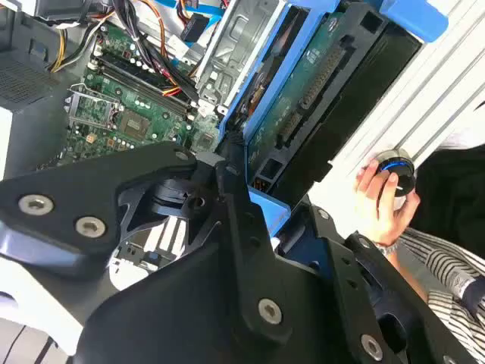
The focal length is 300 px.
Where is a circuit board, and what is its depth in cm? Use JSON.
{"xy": [278, 123], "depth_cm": 12.3}
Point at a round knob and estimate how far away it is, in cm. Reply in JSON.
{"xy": [392, 161], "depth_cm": 48.2}
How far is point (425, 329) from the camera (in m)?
0.083
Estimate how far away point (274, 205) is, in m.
0.121
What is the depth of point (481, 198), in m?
0.701
